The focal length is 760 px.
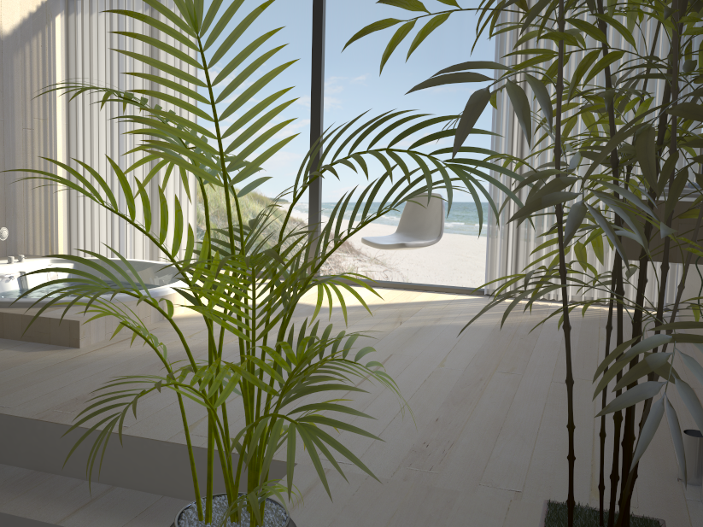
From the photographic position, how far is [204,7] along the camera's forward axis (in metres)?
14.2

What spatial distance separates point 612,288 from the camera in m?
1.25

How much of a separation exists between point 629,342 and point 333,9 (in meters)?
14.7

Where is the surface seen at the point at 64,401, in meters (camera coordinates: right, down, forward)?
(-1.01, 0.48, 2.65)

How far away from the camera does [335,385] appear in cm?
128

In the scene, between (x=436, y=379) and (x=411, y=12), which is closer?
(x=436, y=379)

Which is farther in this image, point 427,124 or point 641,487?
point 641,487

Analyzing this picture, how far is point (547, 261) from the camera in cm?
472

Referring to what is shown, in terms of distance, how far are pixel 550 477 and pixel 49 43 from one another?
4.97m

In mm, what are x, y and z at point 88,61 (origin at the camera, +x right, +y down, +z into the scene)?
(-1985, -1521, 5613)

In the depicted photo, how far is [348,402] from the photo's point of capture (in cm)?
273

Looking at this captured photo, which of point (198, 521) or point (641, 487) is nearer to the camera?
point (198, 521)

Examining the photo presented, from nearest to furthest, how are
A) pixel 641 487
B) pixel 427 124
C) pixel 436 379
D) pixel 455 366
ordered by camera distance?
pixel 427 124
pixel 641 487
pixel 436 379
pixel 455 366

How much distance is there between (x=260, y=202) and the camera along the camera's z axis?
15.1 m

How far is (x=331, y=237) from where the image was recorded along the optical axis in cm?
1549

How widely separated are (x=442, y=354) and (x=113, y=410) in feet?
4.92

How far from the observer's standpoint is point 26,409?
2559mm

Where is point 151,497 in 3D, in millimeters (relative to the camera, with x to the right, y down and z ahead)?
(-610, 713, 2322)

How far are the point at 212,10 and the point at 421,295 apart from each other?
3910 mm

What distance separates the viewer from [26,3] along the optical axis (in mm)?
5308

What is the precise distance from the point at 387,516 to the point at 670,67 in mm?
1268

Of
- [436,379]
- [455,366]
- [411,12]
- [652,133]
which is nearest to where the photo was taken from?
[652,133]

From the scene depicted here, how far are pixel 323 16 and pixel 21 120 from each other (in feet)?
7.53
